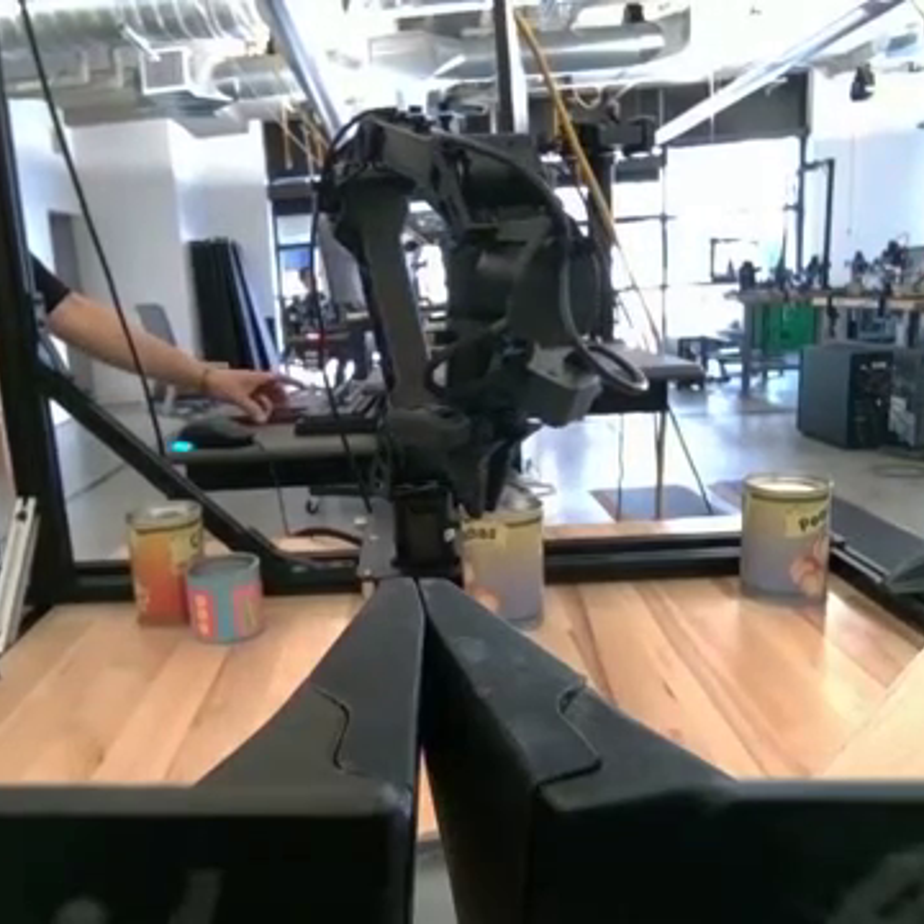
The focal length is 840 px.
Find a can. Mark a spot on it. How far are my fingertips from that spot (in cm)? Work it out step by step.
Where the fingertips would meet: at (426, 609), depth ≈ 10.9 cm
Can: at (789, 499), depth ≈ 66.6 cm
Ahead = object depth - fingertip depth = 66.6 - 10.9 = 55.7 cm
Right of the fingertips ≈ 34.4 cm
Down from the fingertips ≈ 0.8 cm
Straight-line distance = sqrt(ahead^2 + right^2 + down^2) = sqrt(55.7^2 + 34.4^2 + 0.8^2) = 65.5 cm
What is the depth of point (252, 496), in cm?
120.4
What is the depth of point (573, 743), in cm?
6.6
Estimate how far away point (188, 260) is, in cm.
525.7
